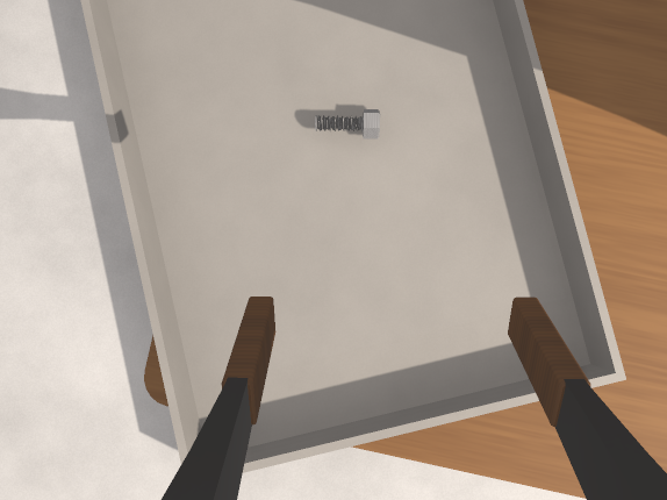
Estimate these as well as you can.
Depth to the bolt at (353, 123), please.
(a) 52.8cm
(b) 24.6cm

b

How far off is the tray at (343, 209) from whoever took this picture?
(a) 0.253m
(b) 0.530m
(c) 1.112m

a

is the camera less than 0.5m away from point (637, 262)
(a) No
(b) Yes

b

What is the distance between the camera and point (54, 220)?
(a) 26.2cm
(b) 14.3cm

a

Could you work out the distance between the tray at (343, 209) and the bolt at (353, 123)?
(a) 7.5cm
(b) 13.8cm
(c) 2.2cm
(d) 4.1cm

d

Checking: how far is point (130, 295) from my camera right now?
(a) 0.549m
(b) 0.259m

b

